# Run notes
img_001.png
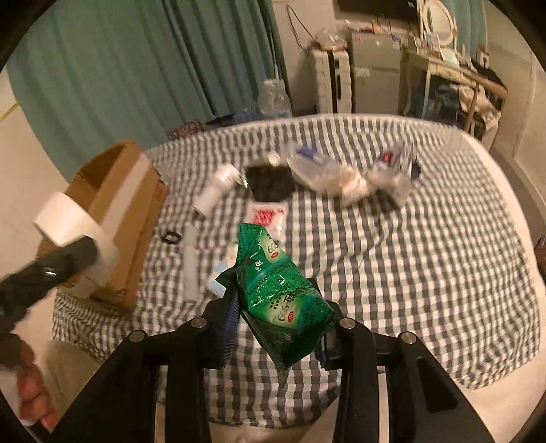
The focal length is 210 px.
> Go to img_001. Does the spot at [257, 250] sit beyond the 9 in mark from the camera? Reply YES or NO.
NO
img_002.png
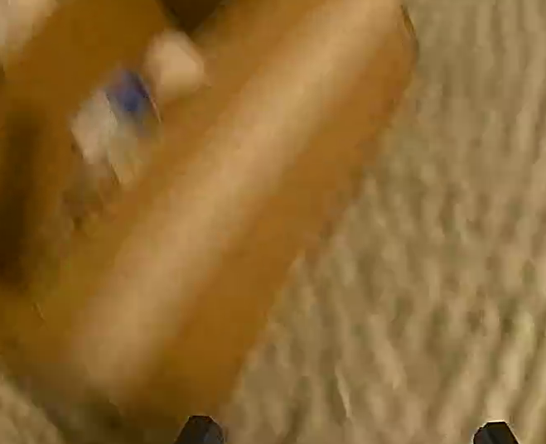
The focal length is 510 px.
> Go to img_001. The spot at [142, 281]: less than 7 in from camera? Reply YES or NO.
NO
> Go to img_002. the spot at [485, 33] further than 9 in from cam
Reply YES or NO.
YES
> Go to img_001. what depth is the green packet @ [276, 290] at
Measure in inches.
3.5 in
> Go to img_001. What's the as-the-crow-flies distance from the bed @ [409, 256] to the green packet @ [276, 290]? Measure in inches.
9.2 in
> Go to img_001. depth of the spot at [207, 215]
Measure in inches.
13.3 in
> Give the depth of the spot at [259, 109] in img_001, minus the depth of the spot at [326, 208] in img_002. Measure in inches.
43.9 in
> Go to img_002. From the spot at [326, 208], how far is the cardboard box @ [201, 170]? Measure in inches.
3.5 in
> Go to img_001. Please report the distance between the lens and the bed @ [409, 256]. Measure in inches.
9.3 in
